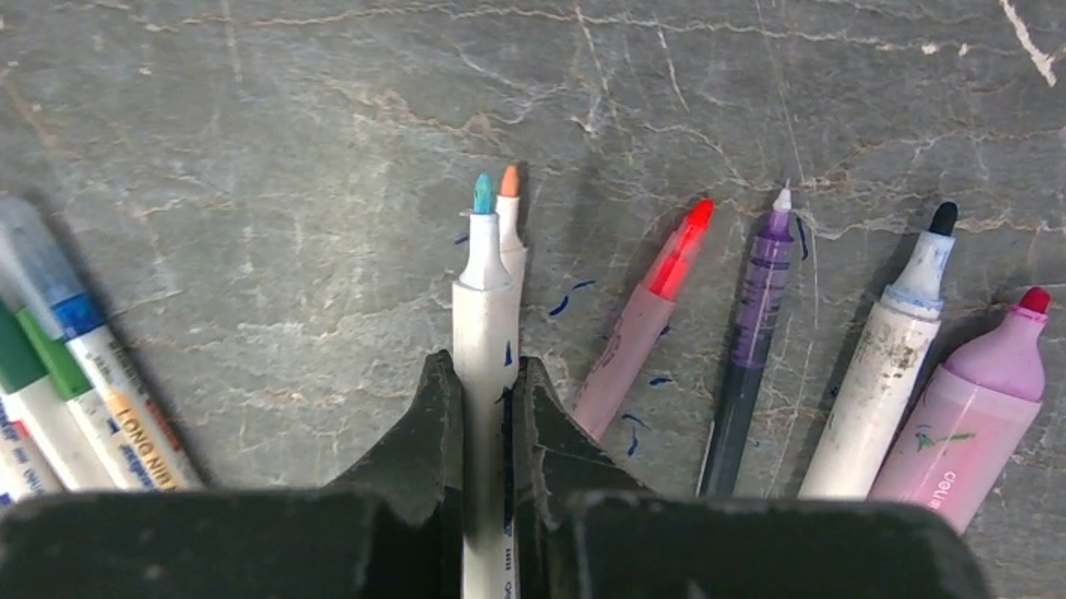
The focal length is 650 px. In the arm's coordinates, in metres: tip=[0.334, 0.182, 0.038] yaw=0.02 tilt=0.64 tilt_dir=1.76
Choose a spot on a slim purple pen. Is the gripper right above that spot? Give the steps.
Slim purple pen: at (772, 245)
Going straight down, the gripper lands at: (509, 328)
Offset right in the image ≈ 0.065 m
Offset up in the image ≈ 0.027 m
Image right, in the arm's axes = (cos(yaw), sin(yaw)) = (cos(0.02), sin(0.02)) = (1.000, 0.020)
Image up, in the arm's axes = (-sin(yaw), cos(yaw)) = (-0.020, 1.000)
Move = offset right × image right + offset up × image up = 0.065 × (1.000, 0.020) + 0.027 × (-0.020, 1.000) = (0.064, 0.028) m
Target = tip + move = (0.334, 0.182) + (0.064, 0.028) = (0.398, 0.210) m
Length of the move = √(0.064² + 0.028²) = 0.070 m
Lined up (within 0.02 m)? 0.070 ≥ 0.02, so no
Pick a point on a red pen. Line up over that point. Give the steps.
Red pen: at (652, 302)
Going straight down, the gripper lands at: (509, 328)
Offset right in the image ≈ 0.036 m
Offset up in the image ≈ 0.011 m
Image right, in the arm's axes = (cos(yaw), sin(yaw)) = (cos(0.02), sin(0.02)) = (1.000, 0.020)
Image up, in the arm's axes = (-sin(yaw), cos(yaw)) = (-0.020, 1.000)
Move = offset right × image right + offset up × image up = 0.036 × (1.000, 0.020) + 0.011 × (-0.020, 1.000) = (0.036, 0.012) m
Target = tip + move = (0.334, 0.182) + (0.036, 0.012) = (0.370, 0.194) m
Length of the move = √(0.036² + 0.012²) = 0.038 m
Lined up to begin with (within 0.02 m)? 0.038 ≥ 0.02, so no
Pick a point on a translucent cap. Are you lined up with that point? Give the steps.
Translucent cap: at (20, 240)
Going straight down, the gripper lands at: (509, 328)
Offset right in the image ≈ -0.139 m
Offset up in the image ≈ 0.024 m
Image right, in the arm's axes = (cos(yaw), sin(yaw)) = (cos(0.02), sin(0.02)) = (1.000, 0.020)
Image up, in the arm's axes = (-sin(yaw), cos(yaw)) = (-0.020, 1.000)
Move = offset right × image right + offset up × image up = -0.139 × (1.000, 0.020) + 0.024 × (-0.020, 1.000) = (-0.139, 0.021) m
Target = tip + move = (0.334, 0.182) + (-0.139, 0.021) = (0.195, 0.203) m
Length of the move = √((-0.139)² + 0.021²) = 0.141 m
Lined up (within 0.02 m)? 0.141 ≥ 0.02, so no
